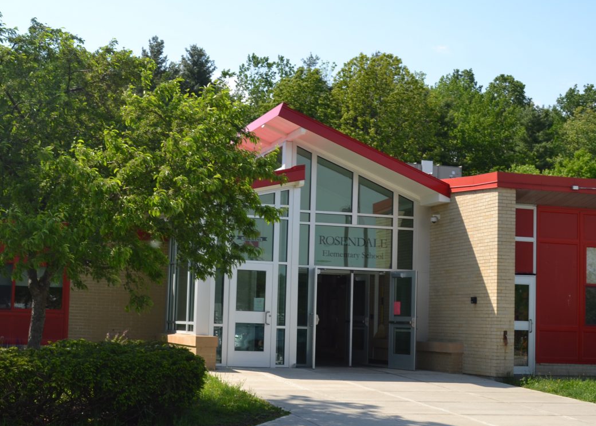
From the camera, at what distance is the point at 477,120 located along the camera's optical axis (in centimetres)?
5864

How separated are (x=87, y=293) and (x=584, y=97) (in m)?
67.7

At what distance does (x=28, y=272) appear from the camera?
14191mm

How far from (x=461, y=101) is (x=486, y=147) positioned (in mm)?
10660

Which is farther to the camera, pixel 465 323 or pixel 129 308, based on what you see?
pixel 465 323

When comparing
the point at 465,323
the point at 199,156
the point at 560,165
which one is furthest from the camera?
the point at 560,165

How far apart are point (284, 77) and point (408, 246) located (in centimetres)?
3508

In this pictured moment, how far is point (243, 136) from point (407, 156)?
35.5 m

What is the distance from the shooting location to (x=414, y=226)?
22.1 meters

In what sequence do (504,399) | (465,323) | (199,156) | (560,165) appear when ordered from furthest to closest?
(560,165) > (465,323) > (504,399) > (199,156)

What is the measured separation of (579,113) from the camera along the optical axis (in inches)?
2685

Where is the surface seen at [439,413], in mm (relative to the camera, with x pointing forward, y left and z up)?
(14180, -2304, -3266)

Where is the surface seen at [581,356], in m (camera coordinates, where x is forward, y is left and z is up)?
(20.49, -6.59, -3.35)

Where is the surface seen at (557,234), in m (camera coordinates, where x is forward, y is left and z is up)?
(20.51, -6.05, -0.51)

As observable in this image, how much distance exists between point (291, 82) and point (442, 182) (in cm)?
2955

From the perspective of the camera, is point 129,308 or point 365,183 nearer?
point 129,308

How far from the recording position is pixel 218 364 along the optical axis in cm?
1912

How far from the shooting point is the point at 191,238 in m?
12.6

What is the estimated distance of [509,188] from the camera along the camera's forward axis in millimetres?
19596

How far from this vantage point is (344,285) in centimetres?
2490

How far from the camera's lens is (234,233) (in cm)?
1349

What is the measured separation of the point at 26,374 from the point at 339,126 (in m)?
37.9
